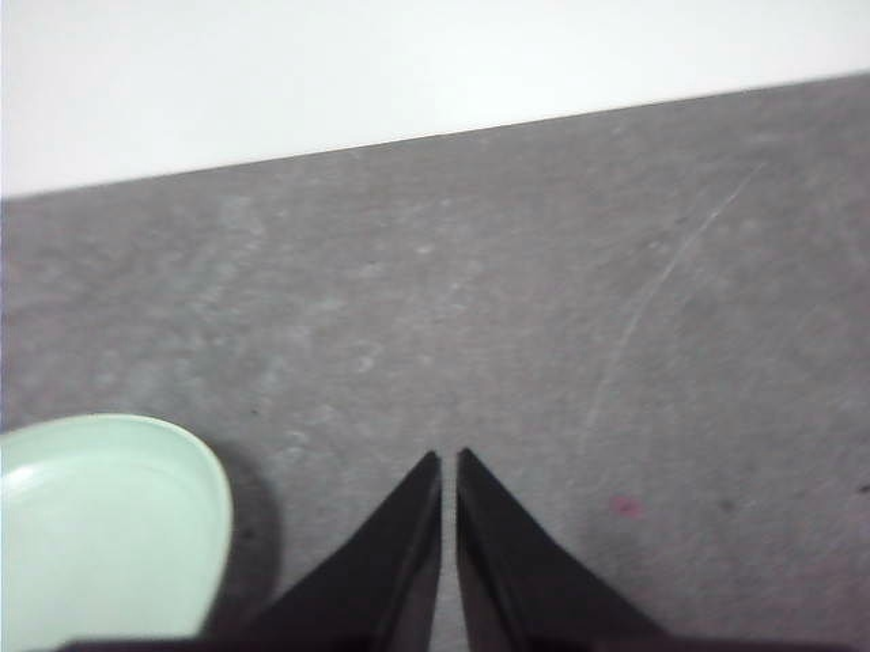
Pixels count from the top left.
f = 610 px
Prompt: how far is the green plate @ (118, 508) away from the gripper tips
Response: 23.1 cm

